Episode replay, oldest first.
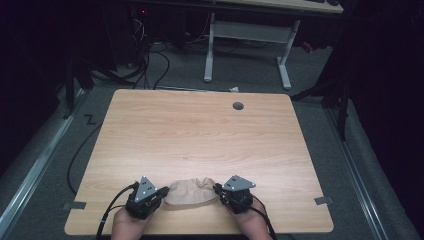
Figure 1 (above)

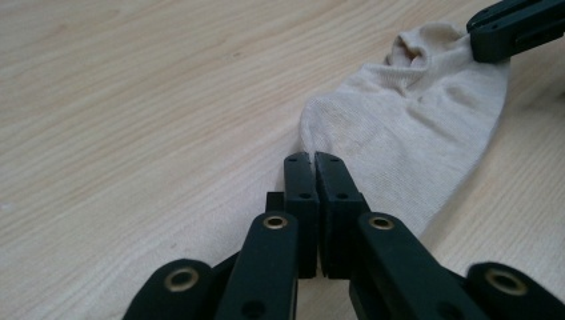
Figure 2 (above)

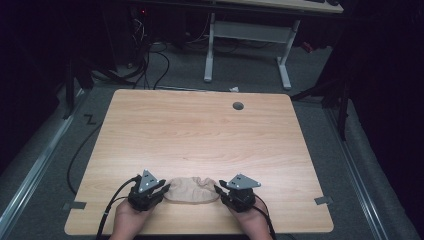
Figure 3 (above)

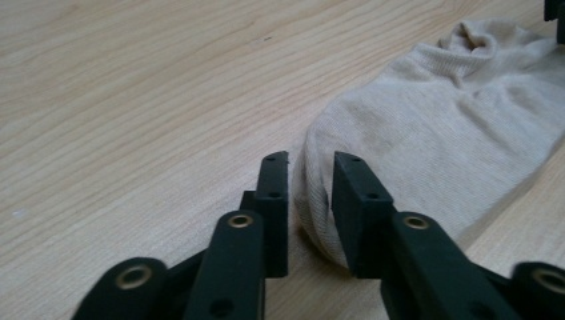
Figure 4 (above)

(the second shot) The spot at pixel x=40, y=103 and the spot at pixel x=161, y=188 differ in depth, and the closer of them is the spot at pixel x=161, y=188.
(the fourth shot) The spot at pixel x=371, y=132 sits 13.5 cm from the camera.
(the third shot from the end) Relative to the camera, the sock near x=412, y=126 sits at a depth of 16.1 cm.
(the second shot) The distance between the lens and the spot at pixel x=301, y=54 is 21.6 cm.
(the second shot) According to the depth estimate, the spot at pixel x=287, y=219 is 7.4 cm from the camera.
